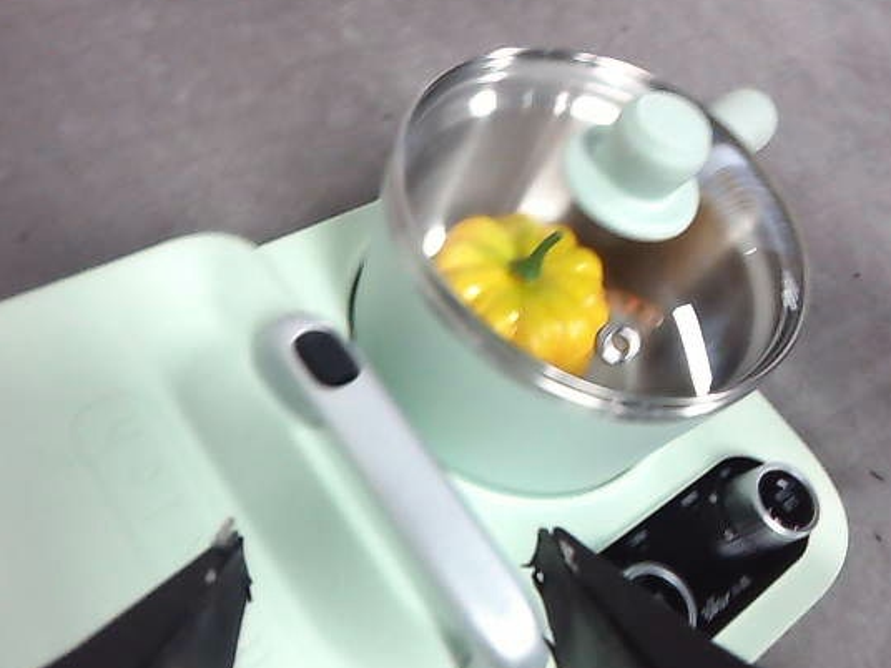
**What is the forward (approach-axis) distance from the jaw tips to the grill cover at pixel <54, 476>? A rough figure will do.**
0.11 m.

**On which side, left or right, of the fingers is the grill cover at pixel <54, 476>?**
Left.

